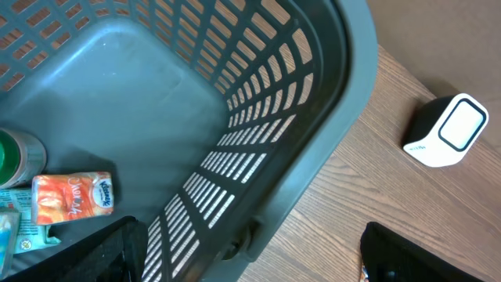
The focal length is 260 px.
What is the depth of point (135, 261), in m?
0.092
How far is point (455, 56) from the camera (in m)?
0.464
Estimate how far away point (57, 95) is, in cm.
32.5
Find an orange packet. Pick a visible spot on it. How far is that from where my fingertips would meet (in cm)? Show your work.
Where the fingertips would meet: at (248, 231), depth ≈ 9.5 cm
Orange packet: at (72, 197), depth ≈ 28.3 cm
Ahead = object depth − fingertip depth = 28.3 − 9.5 = 18.8 cm
Right of the fingertips ≈ -20.0 cm
Down from the fingertips ≈ 2.8 cm
Straight-line distance = √(ahead² + right² + down²) = √(18.8² + (-20.0)² + 2.8²) = 27.6 cm
